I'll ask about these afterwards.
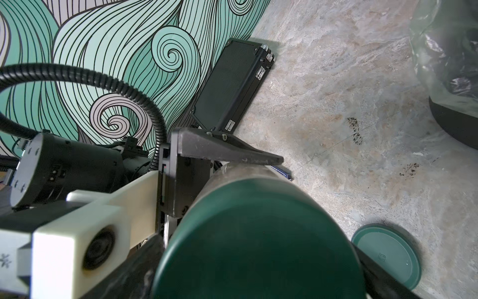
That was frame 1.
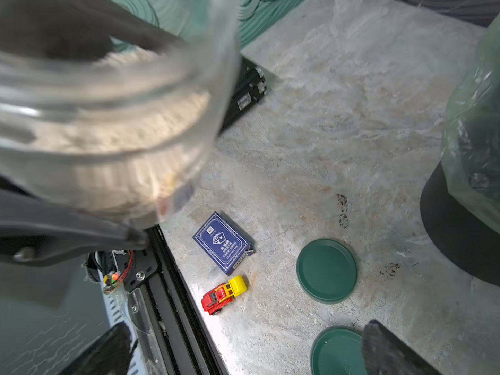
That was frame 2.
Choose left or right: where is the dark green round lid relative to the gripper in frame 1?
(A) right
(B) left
A
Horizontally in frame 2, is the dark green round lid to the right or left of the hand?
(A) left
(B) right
B
